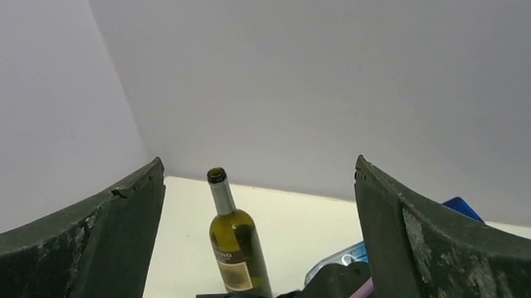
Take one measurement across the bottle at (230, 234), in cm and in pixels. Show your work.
Physical size ~ 6.9 cm
Endpoints: (211, 240), (255, 228)
Size in the image = sqrt((255 - 211)**2 + (240 - 228)**2) = 46 px
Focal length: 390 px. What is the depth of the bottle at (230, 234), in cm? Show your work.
Depth = focal length * physical size / size in the image = 390 * 6.9 / 46 = 58.5 cm
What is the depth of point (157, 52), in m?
0.950
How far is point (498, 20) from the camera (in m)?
0.608
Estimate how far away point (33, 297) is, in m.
0.070
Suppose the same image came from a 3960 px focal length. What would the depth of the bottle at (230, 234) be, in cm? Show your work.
Depth = focal length * physical size / size in the image = 3960 * 6.9 / 46 = 594.0 cm
